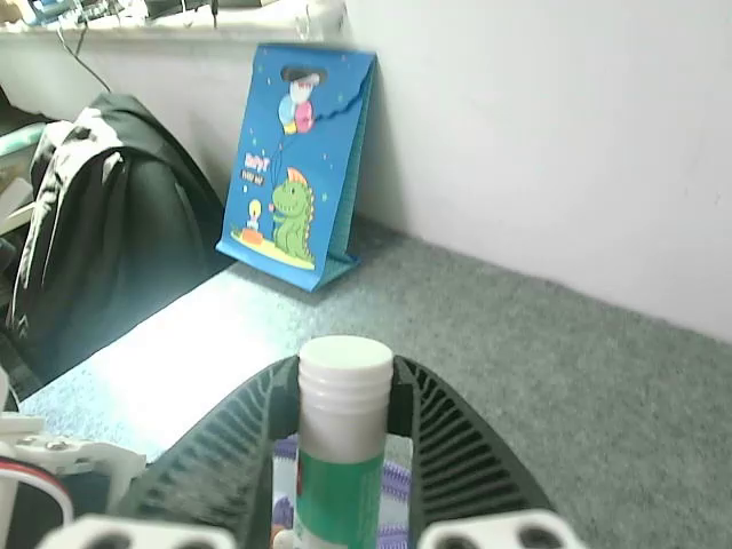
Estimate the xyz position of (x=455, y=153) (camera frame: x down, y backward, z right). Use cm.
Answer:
(-12.7, -53.7, 8.2)

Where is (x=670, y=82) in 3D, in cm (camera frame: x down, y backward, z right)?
(-13.4, -36.1, 20.5)

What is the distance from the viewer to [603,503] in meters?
0.359

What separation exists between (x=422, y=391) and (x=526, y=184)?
421mm

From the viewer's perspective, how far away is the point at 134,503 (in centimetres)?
7.9

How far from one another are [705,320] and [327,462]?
438 millimetres

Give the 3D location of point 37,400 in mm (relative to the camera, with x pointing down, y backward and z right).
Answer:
(137, -564, -371)

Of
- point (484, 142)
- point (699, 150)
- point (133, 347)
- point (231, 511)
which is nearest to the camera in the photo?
point (231, 511)

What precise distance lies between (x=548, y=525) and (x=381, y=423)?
0.054 metres

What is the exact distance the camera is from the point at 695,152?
1.235 feet

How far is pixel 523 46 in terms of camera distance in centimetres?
42.1

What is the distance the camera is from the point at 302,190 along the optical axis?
61.3 cm

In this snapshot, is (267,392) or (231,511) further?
(267,392)

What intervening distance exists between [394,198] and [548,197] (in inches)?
8.38

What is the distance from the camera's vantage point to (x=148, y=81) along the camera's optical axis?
913 millimetres

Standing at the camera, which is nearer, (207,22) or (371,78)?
(371,78)

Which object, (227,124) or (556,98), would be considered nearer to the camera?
(556,98)

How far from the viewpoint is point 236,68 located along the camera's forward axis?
0.703m

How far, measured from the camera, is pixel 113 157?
0.756m

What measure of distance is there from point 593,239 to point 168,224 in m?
0.606

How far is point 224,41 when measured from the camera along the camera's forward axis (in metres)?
0.692

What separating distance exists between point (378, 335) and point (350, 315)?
0.161ft

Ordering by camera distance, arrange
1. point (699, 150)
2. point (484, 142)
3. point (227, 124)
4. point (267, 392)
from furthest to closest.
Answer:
point (227, 124), point (484, 142), point (699, 150), point (267, 392)
